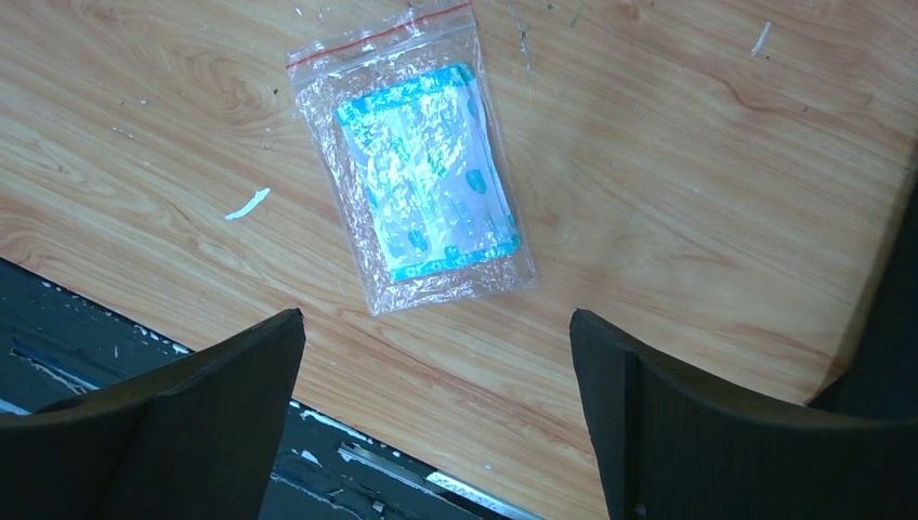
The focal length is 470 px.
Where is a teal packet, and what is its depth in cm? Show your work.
Position in the image: (393, 102)
Endpoints: (376, 27), (443, 301)
Size in pixels = √((443 − 376)² + (301 − 27)²) = 282 px
Real size ≈ 13.1 cm
Depth = focal length × real size / size in pixels = 470 × 13.1 / 282 = 21.8 cm
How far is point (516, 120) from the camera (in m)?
0.204
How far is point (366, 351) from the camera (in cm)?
26.4
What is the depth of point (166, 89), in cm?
23.2
